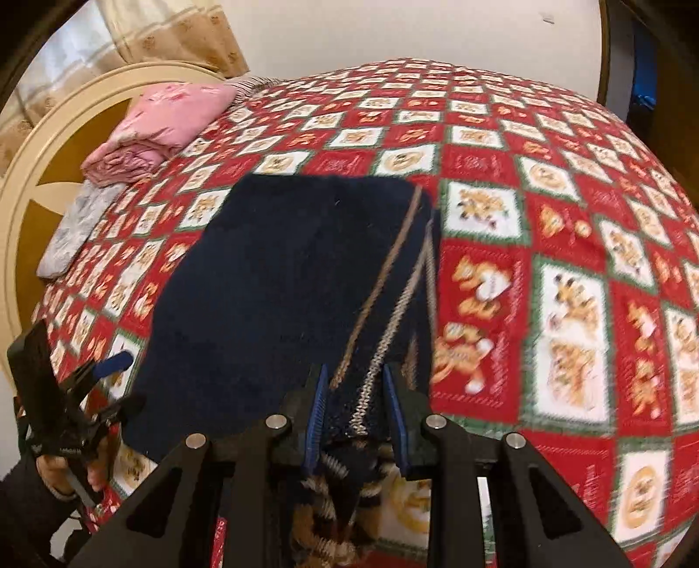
Roughly how far is the spot at pixel column 422, row 142 from the spot at pixel column 140, row 222 in the actual scene in centimetres? As the crow flies, the spot at pixel column 422, row 142 to the spot at pixel column 140, row 222 is 55.4 cm.
Roughly how far is the spot at pixel column 346, row 80 from the spot at pixel column 411, row 226 in the actual scene in centimetres? As the crow flies, the spot at pixel column 346, row 80 to the spot at pixel column 411, row 226 is 86.0 cm.
Roughly how far is the spot at pixel column 361, row 172 from the spot at pixel column 414, row 119 in the actual scene in centimetres? As the crow flies, the spot at pixel column 361, row 172 to the spot at pixel column 414, row 119 is 19.2 cm.
Is the spot at pixel column 399, row 109 at less than 20 cm from the camera? No
Compared to the spot at pixel column 411, row 226, how much farther from the lens is the spot at pixel column 346, row 80 in centimetres? The additional distance from the camera to the spot at pixel column 346, row 80, beyond the spot at pixel column 411, row 226, is 50.9 cm.
Report the depth value at the spot at pixel column 422, row 142. Give it in centimetres. In this image, the depth of the spot at pixel column 422, row 142 is roughly 32.7 cm.
Say the depth of the spot at pixel column 361, row 172. Give it in centimetres. The camera sees the spot at pixel column 361, row 172 at a depth of 32.1 cm.
What's the camera's distance to the spot at pixel column 140, row 222 in centimetres? The spot at pixel column 140, row 222 is at a depth of 41.7 cm.
